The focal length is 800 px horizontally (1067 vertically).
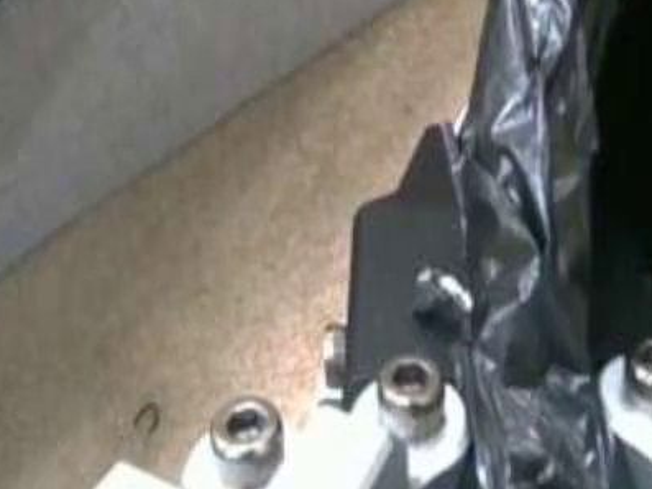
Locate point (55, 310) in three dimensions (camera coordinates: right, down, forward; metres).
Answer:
(-0.185, 0.034, 0.565)

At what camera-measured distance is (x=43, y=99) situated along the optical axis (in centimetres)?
49.9

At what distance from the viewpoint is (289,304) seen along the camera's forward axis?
0.50 metres

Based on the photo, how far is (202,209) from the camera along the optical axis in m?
0.56

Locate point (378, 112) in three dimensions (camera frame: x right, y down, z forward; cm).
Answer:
(3.6, -6.6, 54.2)

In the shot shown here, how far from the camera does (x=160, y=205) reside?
570mm

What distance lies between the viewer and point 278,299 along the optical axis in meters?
0.51

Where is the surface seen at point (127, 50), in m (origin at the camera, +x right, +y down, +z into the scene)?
(-0.122, -0.089, 0.499)

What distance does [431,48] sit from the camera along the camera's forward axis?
550 millimetres

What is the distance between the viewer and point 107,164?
562mm

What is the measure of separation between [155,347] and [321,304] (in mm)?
113

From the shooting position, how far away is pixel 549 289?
106mm

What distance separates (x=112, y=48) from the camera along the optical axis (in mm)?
493
